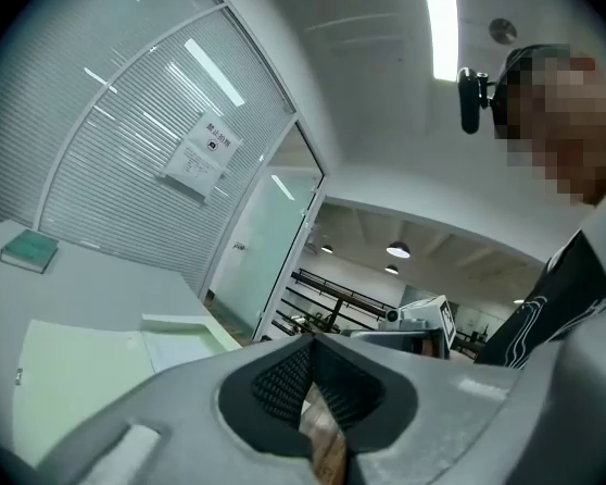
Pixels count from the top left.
what is distance between the paper at (182, 347) and the point at (268, 359)
Report lengths in cm. Answer in JSON.
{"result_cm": 49.4}

How do the point at (418, 364) and the paper at (182, 347) compare, which is closer to the camera? Answer in JSON.
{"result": "point at (418, 364)"}

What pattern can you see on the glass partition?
The glass partition has fine horizontal stripes.

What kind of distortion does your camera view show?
Wide-angle fisheye distortion.

What distance is the point at (380, 122) from the camera at? Report lengths in cm. Answer in JSON.
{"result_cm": 214.5}

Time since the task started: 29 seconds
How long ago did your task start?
Your task started 29 seconds ago.

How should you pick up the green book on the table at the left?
Grip it firmly by its edges.

